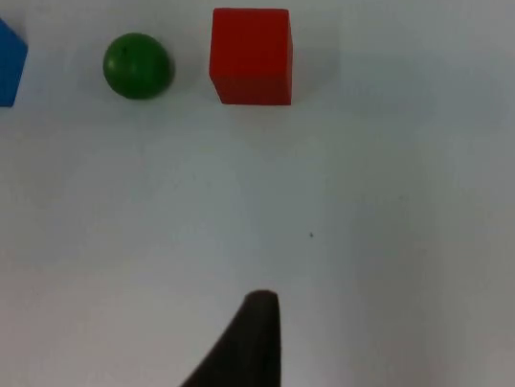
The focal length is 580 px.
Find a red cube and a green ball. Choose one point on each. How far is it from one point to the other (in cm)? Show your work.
Red cube: at (250, 56), depth ≈ 35.7 cm
Green ball: at (137, 66), depth ≈ 37.7 cm
Gap in the image plane ≈ 7.4 cm
Depth gap = 37.7 − 35.7 = 2.0 cm
Total distance = √(gap in the image plane² + depth gap²) = √(7.4² + 2.0²) = 7.7 cm
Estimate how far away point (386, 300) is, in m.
0.364
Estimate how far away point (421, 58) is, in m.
0.412
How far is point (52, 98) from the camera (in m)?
0.413
